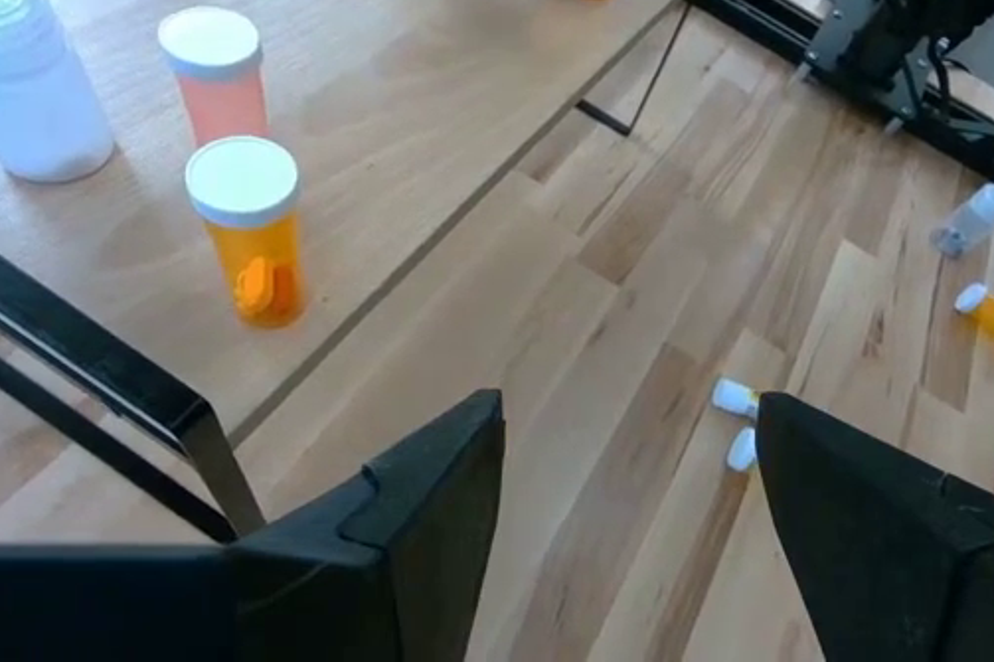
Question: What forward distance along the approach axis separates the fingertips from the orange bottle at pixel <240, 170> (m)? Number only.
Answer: 0.068

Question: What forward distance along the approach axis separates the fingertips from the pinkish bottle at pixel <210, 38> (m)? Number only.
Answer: 0.103

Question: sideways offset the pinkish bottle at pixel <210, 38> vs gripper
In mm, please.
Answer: 119 to the left

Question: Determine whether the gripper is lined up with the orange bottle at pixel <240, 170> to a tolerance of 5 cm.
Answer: nope

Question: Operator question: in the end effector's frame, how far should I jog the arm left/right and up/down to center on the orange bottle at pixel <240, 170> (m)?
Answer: 0.098 to the left, 0.034 up

